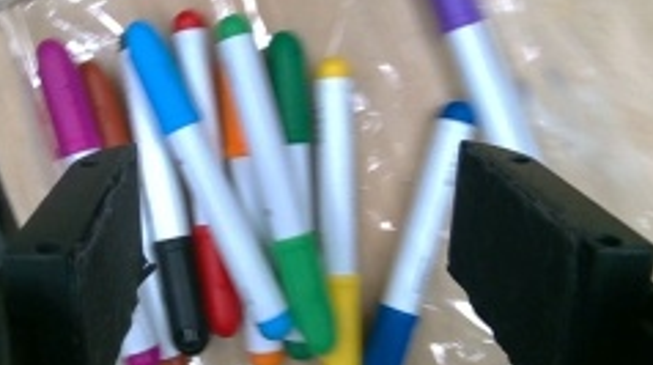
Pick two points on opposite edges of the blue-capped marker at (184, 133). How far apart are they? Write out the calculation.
Real size ~ 14.0 cm
Edge pixels: (133, 22), (280, 338)
Size in pixels = sqrt((280 - 133)**2 + (338 - 22)**2) = 349 px
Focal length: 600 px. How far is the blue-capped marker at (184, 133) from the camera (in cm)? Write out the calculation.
Depth = focal length * real size / size in pixels = 600 * 14.0 / 349 = 24.1 cm
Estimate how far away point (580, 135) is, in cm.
25.9
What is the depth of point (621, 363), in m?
0.073
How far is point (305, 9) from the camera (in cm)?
26.2
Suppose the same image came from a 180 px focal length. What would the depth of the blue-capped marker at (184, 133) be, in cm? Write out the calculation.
Depth = focal length * real size / size in pixels = 180 * 14.0 / 349 = 7.2 cm
